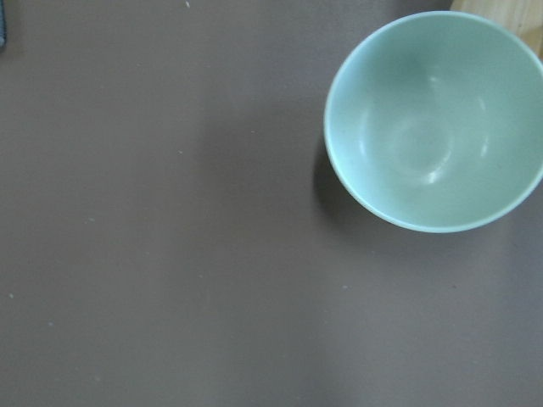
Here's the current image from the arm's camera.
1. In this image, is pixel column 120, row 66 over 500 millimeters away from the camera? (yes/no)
no
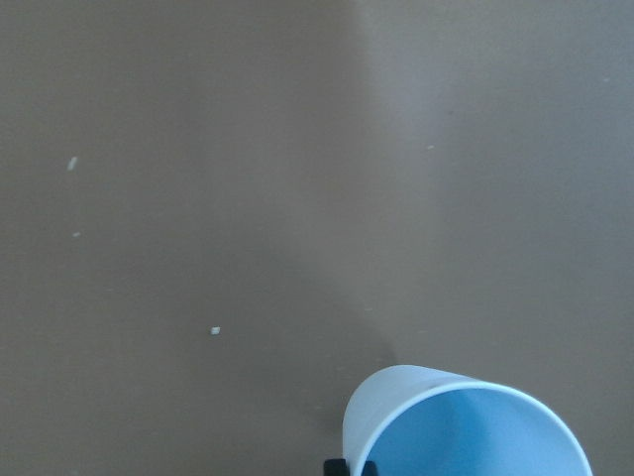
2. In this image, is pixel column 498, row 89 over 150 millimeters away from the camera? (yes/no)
yes
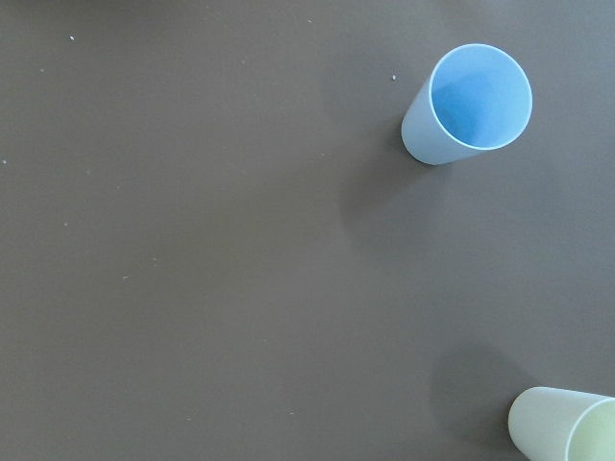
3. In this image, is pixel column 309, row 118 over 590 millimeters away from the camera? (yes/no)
no
